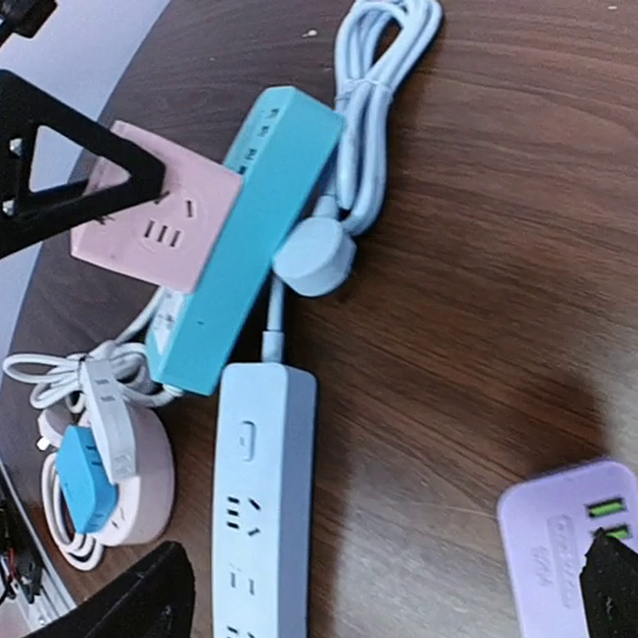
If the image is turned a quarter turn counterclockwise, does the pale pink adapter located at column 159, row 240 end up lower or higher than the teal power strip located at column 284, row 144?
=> lower
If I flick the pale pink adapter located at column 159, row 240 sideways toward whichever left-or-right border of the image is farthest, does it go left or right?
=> right
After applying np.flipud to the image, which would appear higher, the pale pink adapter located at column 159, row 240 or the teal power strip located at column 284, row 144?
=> the pale pink adapter
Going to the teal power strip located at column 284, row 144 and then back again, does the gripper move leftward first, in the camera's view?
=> yes
